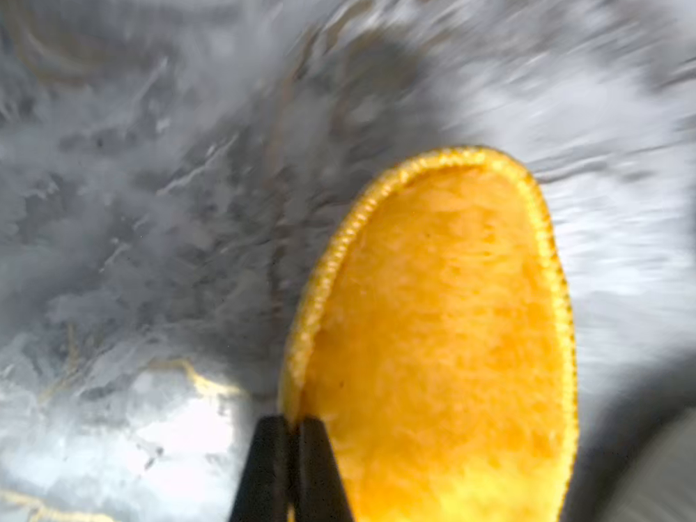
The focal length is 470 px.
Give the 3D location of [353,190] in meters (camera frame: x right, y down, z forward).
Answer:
(0.001, -0.018, 0.123)

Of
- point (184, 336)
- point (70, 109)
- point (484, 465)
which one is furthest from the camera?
point (484, 465)

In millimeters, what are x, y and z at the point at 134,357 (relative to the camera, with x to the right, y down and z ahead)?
(-53, 22, 115)

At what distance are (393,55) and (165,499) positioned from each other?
123 mm

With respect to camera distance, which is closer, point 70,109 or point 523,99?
point 70,109

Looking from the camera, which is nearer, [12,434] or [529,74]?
[12,434]

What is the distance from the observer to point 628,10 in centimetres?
13.8

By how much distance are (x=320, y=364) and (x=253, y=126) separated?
0.056m

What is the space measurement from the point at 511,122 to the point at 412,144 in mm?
30

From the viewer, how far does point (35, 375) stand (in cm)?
10.8

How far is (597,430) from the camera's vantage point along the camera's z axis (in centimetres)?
17.0

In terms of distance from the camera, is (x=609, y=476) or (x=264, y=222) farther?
(x=609, y=476)

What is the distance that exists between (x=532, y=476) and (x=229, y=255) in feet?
0.332

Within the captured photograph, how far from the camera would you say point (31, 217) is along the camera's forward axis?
99mm

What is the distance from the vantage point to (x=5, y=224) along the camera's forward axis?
3.86 inches

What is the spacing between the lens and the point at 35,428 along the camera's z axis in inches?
4.37

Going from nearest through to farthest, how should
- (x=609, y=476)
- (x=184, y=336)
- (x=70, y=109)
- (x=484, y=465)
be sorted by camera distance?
(x=70, y=109) → (x=184, y=336) → (x=484, y=465) → (x=609, y=476)

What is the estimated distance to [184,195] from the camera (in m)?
0.109

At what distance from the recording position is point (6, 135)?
94mm

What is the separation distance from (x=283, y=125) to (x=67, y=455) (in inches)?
3.65

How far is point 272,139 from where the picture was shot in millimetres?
113

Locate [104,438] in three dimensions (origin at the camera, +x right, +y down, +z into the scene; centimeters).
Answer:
(-6.1, 4.0, 11.7)
